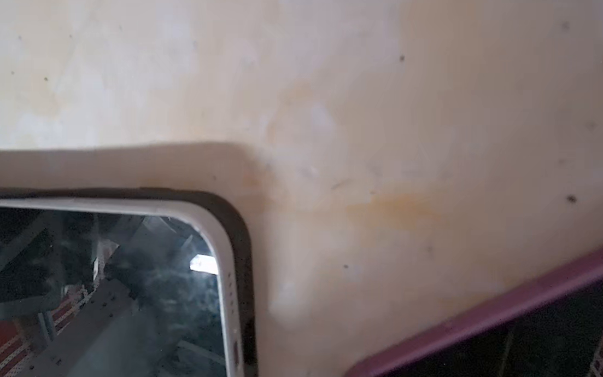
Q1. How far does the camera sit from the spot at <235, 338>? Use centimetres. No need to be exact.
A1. The camera is 9cm from the spot at <235, 338>.

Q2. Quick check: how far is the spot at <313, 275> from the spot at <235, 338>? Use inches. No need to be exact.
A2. About 1in apart.

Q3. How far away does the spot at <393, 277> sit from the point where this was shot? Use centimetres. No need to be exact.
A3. 8cm from the camera.

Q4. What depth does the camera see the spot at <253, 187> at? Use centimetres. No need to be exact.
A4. About 8cm from the camera.

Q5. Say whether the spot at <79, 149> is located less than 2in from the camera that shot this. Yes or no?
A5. No.

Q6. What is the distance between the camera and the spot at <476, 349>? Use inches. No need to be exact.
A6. 3in or so.

